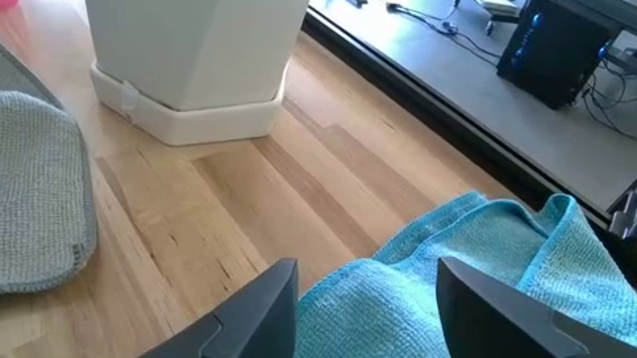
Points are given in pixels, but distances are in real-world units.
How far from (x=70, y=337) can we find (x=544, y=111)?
2.812 metres

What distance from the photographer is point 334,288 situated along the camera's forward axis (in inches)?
7.46

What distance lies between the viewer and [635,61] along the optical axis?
104.99 inches

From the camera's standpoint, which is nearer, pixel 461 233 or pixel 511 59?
pixel 461 233

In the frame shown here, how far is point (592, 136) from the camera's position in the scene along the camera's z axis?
2.424m

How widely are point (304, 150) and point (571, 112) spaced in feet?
9.242

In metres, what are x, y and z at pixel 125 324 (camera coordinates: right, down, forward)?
(-0.079, 0.060, 0.173)

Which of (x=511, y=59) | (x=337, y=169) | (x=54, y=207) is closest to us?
(x=54, y=207)

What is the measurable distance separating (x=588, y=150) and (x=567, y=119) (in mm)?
317

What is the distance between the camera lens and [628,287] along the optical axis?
0.697ft

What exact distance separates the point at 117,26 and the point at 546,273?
0.265 meters

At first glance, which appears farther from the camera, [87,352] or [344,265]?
[344,265]

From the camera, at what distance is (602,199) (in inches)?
76.66

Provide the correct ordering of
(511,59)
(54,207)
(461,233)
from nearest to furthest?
1. (54,207)
2. (461,233)
3. (511,59)

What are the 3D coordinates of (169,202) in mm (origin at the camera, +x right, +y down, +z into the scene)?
(-79, 13, 229)

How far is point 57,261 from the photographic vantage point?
189 millimetres

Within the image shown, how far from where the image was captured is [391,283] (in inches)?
7.39

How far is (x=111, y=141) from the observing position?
0.255 m

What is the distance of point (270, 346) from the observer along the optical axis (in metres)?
0.074

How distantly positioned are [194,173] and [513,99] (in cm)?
267.1

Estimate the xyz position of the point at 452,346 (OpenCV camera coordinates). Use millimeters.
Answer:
(30, 38, 93)

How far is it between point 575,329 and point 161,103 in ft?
0.797

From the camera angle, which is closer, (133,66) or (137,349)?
(137,349)
